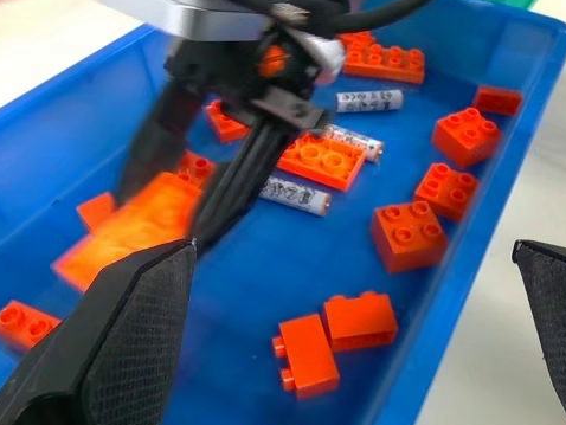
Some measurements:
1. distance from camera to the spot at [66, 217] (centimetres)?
26
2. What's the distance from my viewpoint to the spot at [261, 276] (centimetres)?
23
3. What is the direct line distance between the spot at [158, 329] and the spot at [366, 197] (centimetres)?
20
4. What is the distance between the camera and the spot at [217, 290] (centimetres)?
22
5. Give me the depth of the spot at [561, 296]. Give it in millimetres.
80
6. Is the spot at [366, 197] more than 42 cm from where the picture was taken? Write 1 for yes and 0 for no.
0
